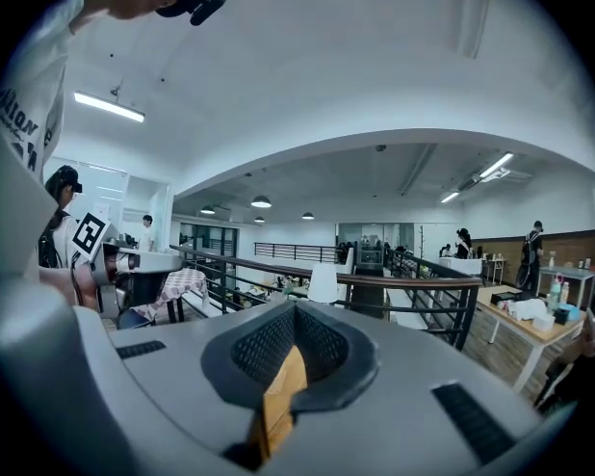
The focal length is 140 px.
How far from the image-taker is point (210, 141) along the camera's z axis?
87.20 inches

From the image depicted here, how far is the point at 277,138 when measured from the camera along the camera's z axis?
55.23 inches

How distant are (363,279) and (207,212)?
5.690m

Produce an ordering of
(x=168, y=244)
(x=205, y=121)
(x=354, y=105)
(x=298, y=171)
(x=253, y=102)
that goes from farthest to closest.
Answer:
1. (x=298, y=171)
2. (x=168, y=244)
3. (x=205, y=121)
4. (x=253, y=102)
5. (x=354, y=105)

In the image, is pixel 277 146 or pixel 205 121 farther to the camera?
pixel 205 121

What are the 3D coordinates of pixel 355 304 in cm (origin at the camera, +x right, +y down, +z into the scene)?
(46.7, 53.5, 107.8)

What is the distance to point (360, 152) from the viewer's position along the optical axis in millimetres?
3089

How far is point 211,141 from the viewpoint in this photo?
7.175ft

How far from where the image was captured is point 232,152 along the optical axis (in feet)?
5.818

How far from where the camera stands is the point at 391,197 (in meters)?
4.914

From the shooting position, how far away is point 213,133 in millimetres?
2203

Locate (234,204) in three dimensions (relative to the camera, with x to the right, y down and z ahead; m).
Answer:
(-2.824, -1.471, 6.105)

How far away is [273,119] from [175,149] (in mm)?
2759

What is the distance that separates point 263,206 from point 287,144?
2.588 meters

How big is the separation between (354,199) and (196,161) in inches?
212.03

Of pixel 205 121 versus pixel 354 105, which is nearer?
pixel 354 105

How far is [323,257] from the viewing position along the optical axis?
22.284 feet

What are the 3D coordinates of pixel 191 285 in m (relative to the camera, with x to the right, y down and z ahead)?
(-1.093, 0.502, 1.276)

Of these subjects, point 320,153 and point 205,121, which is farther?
point 205,121

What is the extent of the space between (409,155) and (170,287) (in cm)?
504.5

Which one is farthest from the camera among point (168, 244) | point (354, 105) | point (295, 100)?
point (168, 244)

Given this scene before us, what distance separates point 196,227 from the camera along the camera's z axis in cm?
592.9

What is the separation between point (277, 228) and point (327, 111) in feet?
22.494
